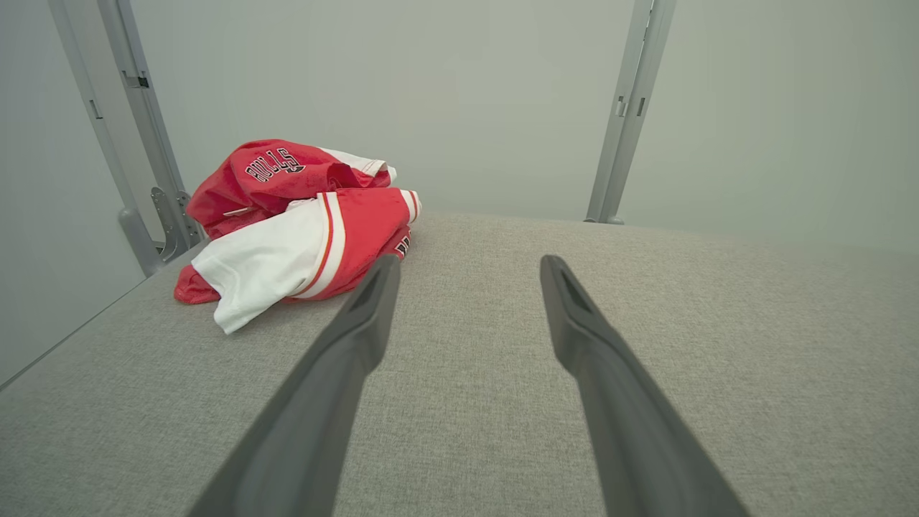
Any idea how wide the white sleeve located at (256,264) is?
A: 101mm B: 57mm C: 32mm
A

What depth does the camera see the garment located at (301,255) at?
A: 277mm B: 433mm
A

I want to know how far the white sleeve located at (256,264) is from the garment located at (301,255).
A: 37mm B: 73mm
A

How far is the white sleeve located at (256,264) from where the picture was taken?
A: 139mm B: 1096mm C: 550mm D: 276mm
D

